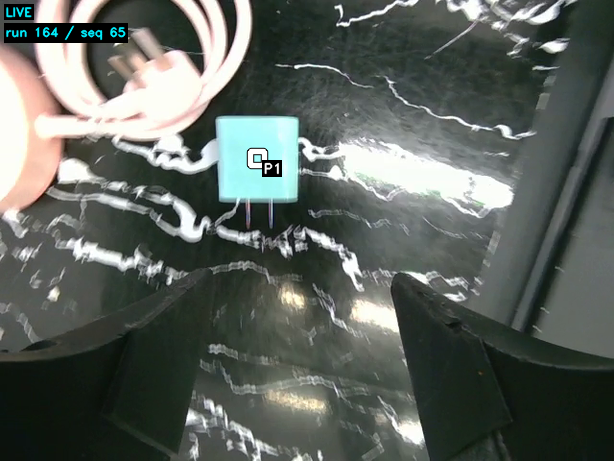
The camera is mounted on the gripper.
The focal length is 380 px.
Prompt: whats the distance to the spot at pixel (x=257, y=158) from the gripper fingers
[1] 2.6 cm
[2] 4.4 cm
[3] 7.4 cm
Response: 3

